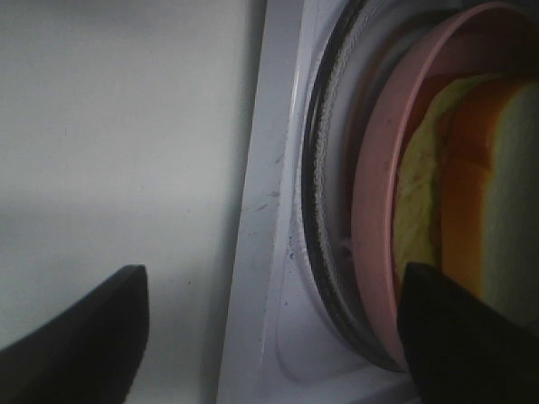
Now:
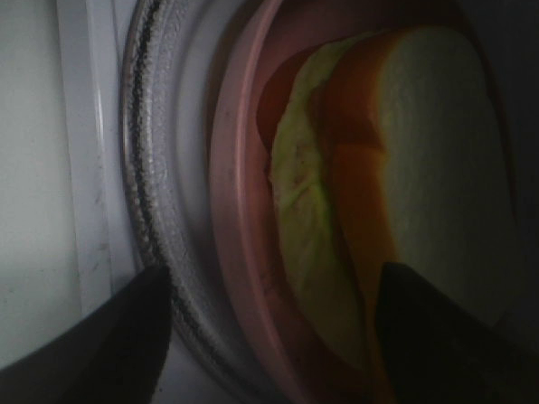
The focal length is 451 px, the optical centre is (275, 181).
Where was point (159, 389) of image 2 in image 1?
[288, 304]
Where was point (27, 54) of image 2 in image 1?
[230, 41]
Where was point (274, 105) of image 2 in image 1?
[412, 119]
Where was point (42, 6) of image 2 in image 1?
[246, 5]
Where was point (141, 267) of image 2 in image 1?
[298, 219]
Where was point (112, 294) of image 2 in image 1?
[276, 229]
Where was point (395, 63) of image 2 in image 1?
[512, 107]
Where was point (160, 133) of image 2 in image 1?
[327, 123]
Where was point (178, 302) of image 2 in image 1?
[315, 246]
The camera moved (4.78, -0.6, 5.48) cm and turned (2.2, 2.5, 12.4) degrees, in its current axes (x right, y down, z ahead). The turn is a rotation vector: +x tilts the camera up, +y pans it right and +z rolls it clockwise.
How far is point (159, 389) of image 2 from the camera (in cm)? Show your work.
In image 1: (288, 304)
Lens distortion: small
Corrected for the turn = (288, 304) rotated by (-2.2, -2.5, -12.4) degrees = (297, 319)
Parallax in x = 297 - 159 = 138 px
Pixels from centre = 297 - 275 = 22 px
Depth = (focal length × move right - pixels from centre × move ahead) / parallax = (451 × 4.78 - 22 × 5.48) / 138 = (2155.78 - 120.56) / 138 = 2035.22 / 138 = 14.7 cm
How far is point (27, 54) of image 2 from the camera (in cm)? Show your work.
In image 1: (230, 41)
Lens distortion: small
Corrected for the turn = (230, 41) rotated by (-2.2, -2.5, -12.4) degrees = (184, 74)
Parallax in x = 184 - 27 = 157 px
Pixels from centre = 184 - 275 = -91 px
Depth = (focal length × move right - pixels from centre × move ahead) / parallax = (451 × 4.78 - (-91) × 5.48) / 157 = (2155.78 - (-498.68)) / 157 = 2654.46 / 157 = 16.9 cm
